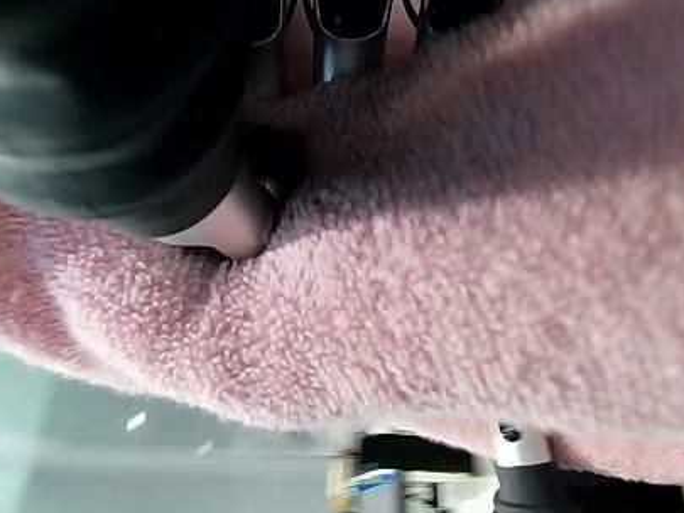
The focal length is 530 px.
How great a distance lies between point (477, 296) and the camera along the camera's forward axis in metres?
0.089

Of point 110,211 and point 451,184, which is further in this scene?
point 451,184

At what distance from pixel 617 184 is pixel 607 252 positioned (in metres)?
0.010

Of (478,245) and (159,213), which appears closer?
(159,213)

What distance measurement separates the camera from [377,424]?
0.342 ft

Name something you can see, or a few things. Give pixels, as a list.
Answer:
- towel [544, 247]

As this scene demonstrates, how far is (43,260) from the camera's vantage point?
8.9 centimetres

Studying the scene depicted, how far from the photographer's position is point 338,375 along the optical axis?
0.095 meters

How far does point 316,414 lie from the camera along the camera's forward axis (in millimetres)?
99

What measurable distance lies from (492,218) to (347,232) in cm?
2.3

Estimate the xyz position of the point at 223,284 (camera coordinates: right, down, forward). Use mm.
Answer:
(-20, 5, 89)

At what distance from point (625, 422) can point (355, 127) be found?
73 millimetres

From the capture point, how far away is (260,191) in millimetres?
85

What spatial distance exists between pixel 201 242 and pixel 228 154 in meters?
0.016

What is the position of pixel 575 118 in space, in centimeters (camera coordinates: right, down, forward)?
(3.5, -2.1, 8.4)

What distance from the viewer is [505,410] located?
10.2 cm

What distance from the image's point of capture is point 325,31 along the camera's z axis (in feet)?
0.307

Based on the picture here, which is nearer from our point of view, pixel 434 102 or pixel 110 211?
pixel 110 211
